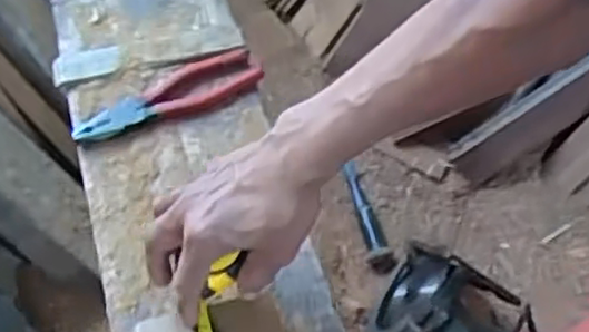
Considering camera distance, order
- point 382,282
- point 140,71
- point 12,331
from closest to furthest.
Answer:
point 140,71, point 12,331, point 382,282

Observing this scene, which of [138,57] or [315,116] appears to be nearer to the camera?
[315,116]

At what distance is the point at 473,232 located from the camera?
53.14 inches

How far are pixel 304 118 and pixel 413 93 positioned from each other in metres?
0.074

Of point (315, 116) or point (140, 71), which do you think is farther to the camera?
point (140, 71)

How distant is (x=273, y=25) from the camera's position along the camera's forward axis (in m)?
1.492

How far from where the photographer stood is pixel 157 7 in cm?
81.0

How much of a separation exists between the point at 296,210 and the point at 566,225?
101.6 centimetres

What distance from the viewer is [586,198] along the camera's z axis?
4.603 feet

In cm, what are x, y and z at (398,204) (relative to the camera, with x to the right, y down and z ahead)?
(18.4, 6.8, 137.7)

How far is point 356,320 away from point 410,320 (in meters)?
0.149

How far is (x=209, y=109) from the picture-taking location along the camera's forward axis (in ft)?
2.401

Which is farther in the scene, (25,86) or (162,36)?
(25,86)

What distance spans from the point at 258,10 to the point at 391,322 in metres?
0.679

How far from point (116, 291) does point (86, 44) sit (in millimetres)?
276

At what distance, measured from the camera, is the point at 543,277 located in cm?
133.4

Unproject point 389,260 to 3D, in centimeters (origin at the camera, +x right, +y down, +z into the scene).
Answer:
(16.0, 16.0, 131.2)

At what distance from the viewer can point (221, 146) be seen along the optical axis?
71.9 centimetres

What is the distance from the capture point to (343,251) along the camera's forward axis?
1312mm

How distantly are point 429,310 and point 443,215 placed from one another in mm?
300

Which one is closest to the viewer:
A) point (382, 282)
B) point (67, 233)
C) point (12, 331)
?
point (12, 331)

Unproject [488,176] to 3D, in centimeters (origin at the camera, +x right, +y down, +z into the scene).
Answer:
(34.7, 1.9, 140.1)

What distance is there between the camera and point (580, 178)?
4.592 feet
